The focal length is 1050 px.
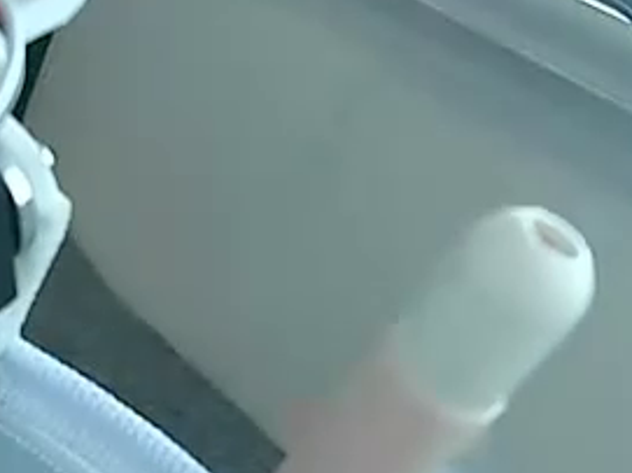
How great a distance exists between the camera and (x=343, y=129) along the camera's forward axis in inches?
22.08

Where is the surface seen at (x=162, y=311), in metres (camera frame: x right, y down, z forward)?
(-0.095, 0.046, 0.641)

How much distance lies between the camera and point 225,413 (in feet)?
1.913

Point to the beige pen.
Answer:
(439, 346)

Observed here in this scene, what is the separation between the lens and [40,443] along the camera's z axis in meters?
0.205

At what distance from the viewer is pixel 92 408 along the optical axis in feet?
0.668

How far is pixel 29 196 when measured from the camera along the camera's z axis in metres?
0.133

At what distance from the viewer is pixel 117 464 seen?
7.94 inches

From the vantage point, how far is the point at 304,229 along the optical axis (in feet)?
1.887

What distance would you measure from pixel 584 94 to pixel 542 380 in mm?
129

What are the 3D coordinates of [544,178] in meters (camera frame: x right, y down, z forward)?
(0.104, -0.026, 0.485)

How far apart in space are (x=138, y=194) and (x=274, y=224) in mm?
114

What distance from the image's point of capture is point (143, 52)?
0.664 meters
